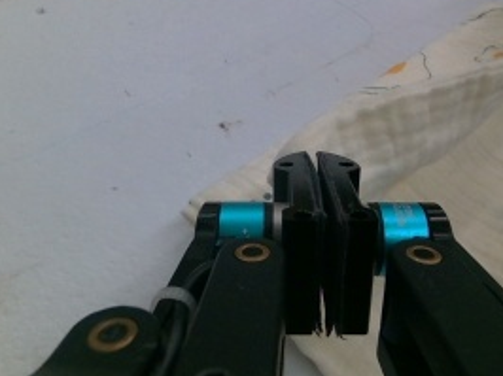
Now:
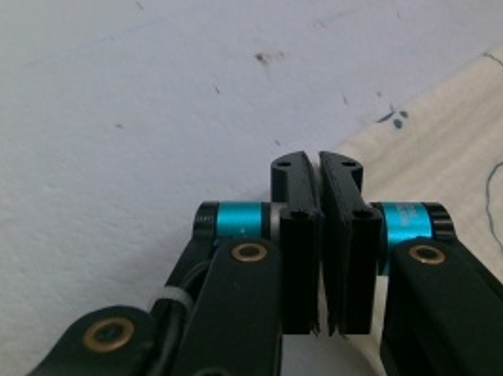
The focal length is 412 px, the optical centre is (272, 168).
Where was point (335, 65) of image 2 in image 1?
[283, 125]
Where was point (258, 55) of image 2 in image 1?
[221, 124]
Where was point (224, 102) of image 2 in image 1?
[194, 163]
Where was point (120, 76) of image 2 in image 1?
[114, 150]
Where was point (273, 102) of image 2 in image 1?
[233, 160]
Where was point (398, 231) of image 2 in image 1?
moved
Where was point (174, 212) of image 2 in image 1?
[158, 249]
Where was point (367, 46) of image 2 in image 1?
[310, 107]
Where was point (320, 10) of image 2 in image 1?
[272, 82]
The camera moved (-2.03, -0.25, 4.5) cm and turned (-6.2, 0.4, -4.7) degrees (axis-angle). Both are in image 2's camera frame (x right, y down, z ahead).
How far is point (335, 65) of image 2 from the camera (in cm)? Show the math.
In image 1: (283, 125)
Lens distortion: small
Without the rotation = (283, 125) rotated by (6.2, -0.4, 4.7) degrees = (286, 80)
Shift in x = 286 − 335 = -49 px
Pixels from centre = 286 − 272 = 14 px
Depth = (focal length × move right − pixels from centre × move ahead) ÷ shift = (412 × (-2.03) − 14 × 4.5) ÷ (-49) = (-836.36 − 63) ÷ (-49) = -899.36 ÷ (-49) = 18.4 cm
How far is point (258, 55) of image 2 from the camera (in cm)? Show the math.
In image 1: (221, 124)
Lens distortion: small
Without the rotation = (221, 124) rotated by (6.2, -0.4, 4.7) degrees = (223, 74)
Shift in x = 223 − 258 = -35 px
Pixels from centre = 223 − 272 = -49 px
Depth = (focal length × move right − pixels from centre × move ahead) ÷ shift = (412 × (-2.03) − (-49) × 4.5) ÷ (-35) = (-836.36 − (-220.5)) ÷ (-35) = -615.86 ÷ (-35) = 17.6 cm
